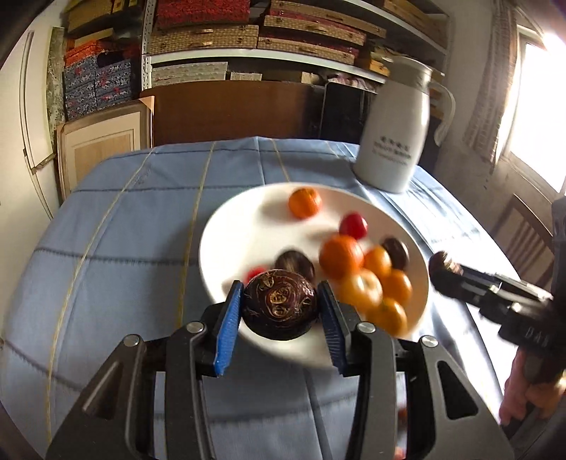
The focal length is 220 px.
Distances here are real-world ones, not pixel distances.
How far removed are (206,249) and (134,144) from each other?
1.015 metres

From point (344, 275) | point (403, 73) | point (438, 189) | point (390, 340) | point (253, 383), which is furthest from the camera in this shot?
point (438, 189)

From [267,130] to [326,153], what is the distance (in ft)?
2.130

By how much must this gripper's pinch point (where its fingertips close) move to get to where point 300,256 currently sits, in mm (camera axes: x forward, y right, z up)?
(83, 20, 12)

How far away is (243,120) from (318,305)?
1100mm

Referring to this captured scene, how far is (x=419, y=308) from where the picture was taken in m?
0.175

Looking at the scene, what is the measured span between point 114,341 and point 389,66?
0.606 meters

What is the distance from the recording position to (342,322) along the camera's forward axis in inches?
3.04

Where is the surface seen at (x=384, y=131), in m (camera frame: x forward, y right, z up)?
(0.362, 0.207, 0.202)

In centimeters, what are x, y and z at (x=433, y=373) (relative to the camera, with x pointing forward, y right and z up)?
(4.5, 4.9, -4.4)

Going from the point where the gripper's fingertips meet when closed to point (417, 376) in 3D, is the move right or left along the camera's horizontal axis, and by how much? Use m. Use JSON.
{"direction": "right", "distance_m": 0.048}

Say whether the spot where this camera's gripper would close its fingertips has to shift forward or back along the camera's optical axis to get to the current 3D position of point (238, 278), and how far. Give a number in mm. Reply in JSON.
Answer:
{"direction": "forward", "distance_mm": 82}

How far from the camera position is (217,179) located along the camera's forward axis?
0.372 meters

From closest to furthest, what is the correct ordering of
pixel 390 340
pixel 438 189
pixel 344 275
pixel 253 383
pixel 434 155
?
pixel 390 340 < pixel 253 383 < pixel 344 275 < pixel 438 189 < pixel 434 155

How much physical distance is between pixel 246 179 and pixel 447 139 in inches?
59.35

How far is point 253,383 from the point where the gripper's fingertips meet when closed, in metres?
0.091

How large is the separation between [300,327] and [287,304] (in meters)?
0.014

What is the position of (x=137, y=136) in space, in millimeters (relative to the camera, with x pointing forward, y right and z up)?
(820, -700, 476)

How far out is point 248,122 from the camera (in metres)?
1.007

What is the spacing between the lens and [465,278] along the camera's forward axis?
10.6cm

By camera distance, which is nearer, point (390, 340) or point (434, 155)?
point (390, 340)

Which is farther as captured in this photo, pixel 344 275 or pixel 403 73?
pixel 403 73

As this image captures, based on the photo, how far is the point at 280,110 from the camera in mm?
1006

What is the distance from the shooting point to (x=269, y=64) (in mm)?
907

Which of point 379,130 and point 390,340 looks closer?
point 390,340

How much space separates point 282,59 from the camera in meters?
0.889

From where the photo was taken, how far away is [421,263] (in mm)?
220
